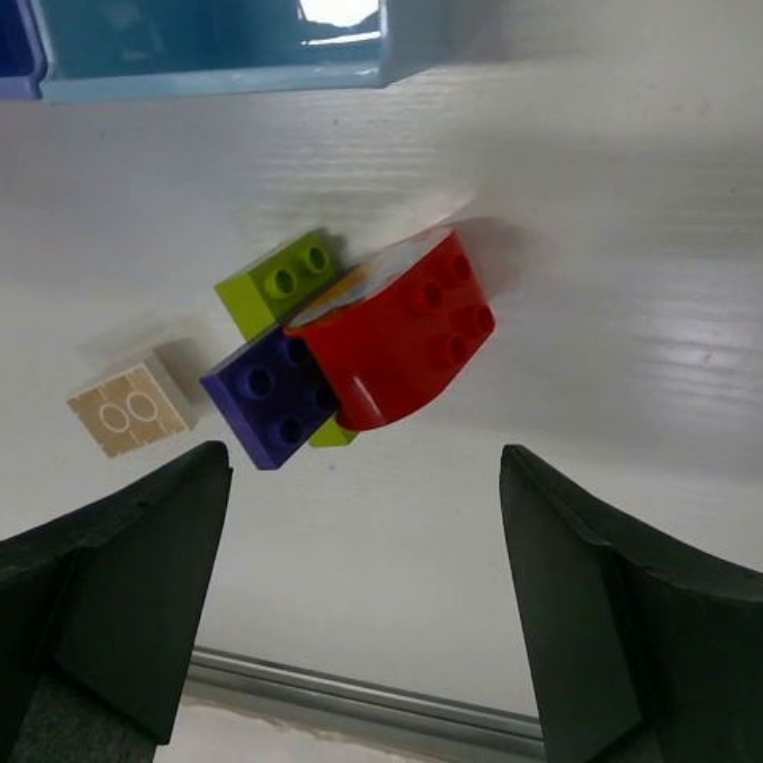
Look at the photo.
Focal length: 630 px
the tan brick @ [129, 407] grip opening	3.1 centimetres
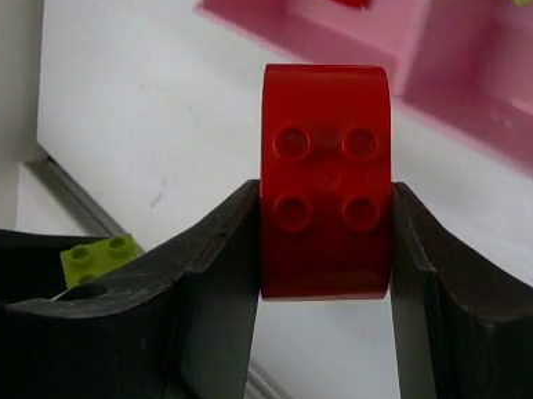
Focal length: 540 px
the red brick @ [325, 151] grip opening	3.2 centimetres
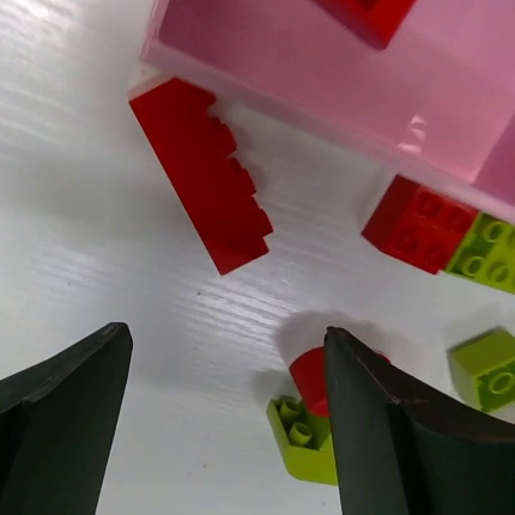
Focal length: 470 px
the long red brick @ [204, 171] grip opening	2.0 centimetres
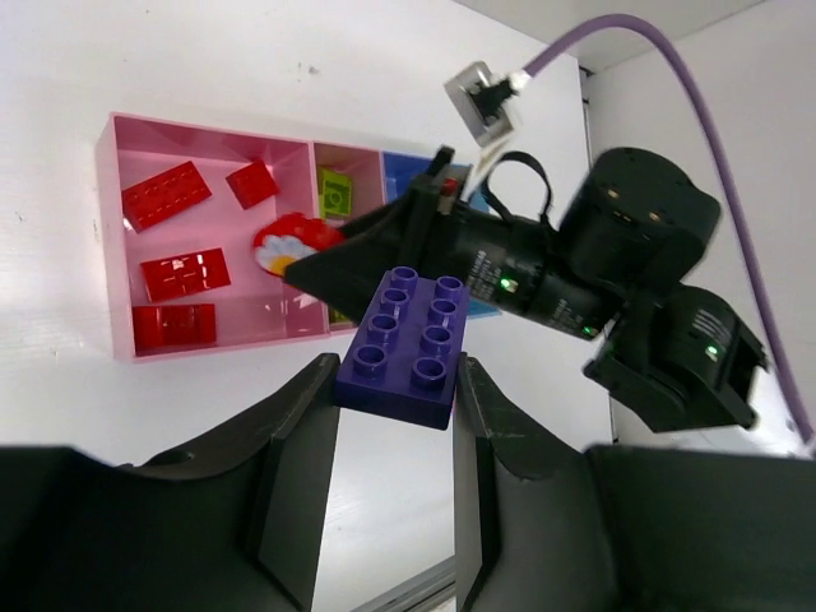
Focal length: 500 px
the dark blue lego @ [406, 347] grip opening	3.1 centimetres
